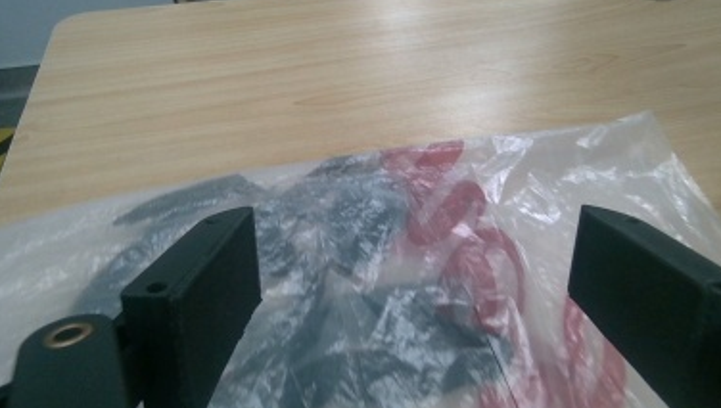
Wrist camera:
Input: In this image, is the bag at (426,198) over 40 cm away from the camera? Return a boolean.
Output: False
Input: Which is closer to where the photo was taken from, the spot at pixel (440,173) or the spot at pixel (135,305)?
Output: The spot at pixel (135,305).
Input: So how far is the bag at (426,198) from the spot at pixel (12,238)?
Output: 19.2 cm.
